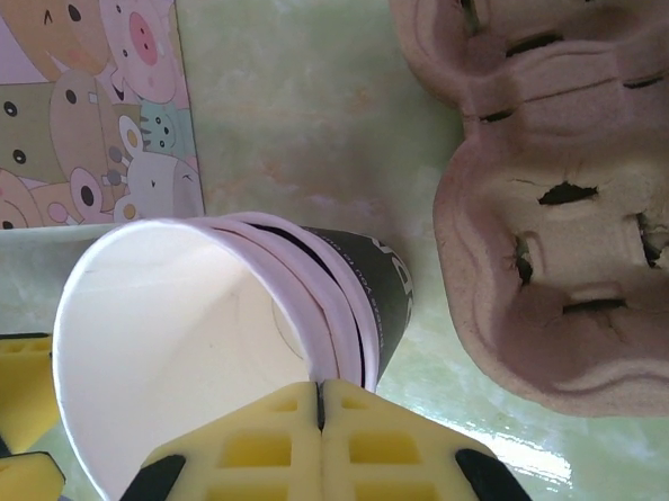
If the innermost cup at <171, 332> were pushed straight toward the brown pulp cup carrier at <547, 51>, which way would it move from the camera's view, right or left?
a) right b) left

a) right

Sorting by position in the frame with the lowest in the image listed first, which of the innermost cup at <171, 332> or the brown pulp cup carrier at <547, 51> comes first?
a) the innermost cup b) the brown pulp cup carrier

a) the innermost cup

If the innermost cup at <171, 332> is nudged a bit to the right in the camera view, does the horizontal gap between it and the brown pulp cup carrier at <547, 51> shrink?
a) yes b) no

a) yes

